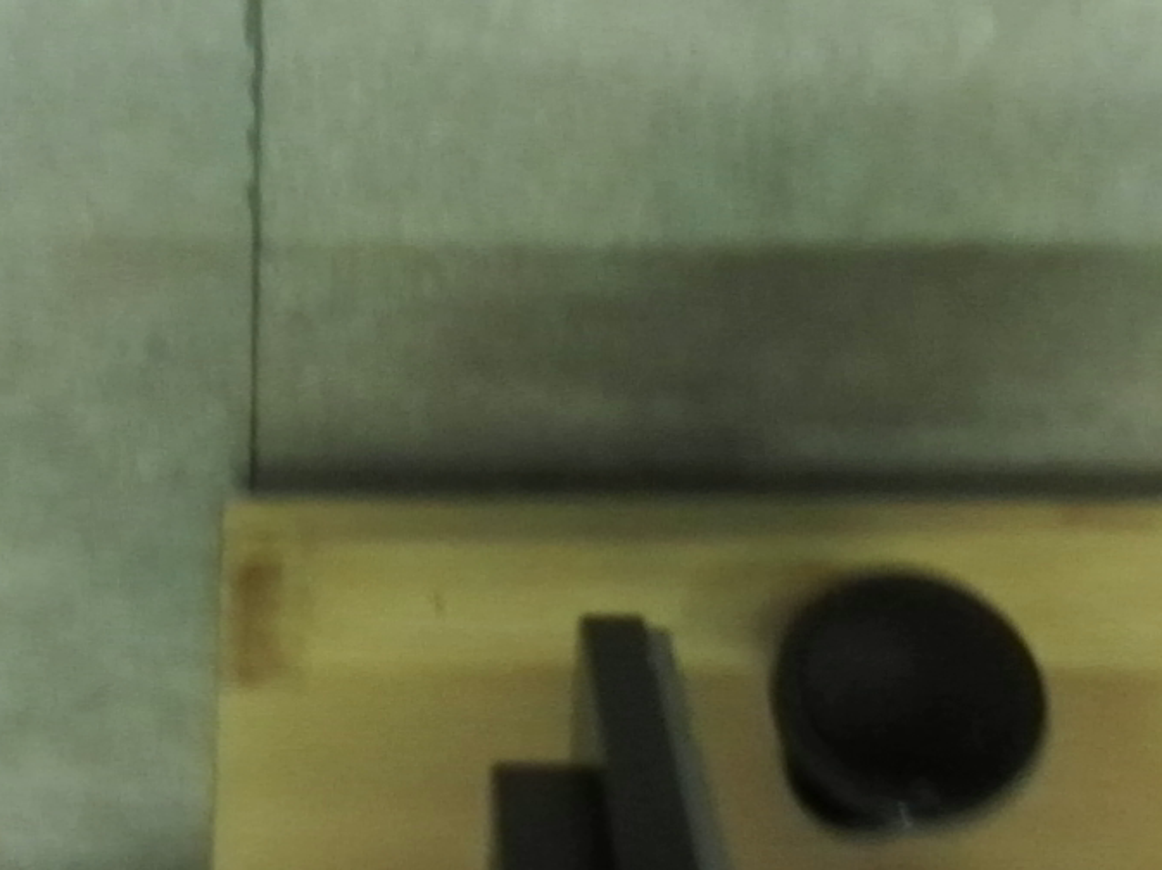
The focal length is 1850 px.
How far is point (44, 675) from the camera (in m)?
0.303
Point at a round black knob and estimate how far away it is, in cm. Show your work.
Position in the image: (907, 670)
Endpoints: (777, 726), (1039, 673)
Size in pixels = √((1039 − 777)² + (726 − 673)²) = 267 px
True size ≈ 3.1 cm
Distance = focal length × true size / size in pixels = 1850 × 3.1 / 267 = 21.5 cm
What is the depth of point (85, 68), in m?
0.181
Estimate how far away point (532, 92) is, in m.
0.187
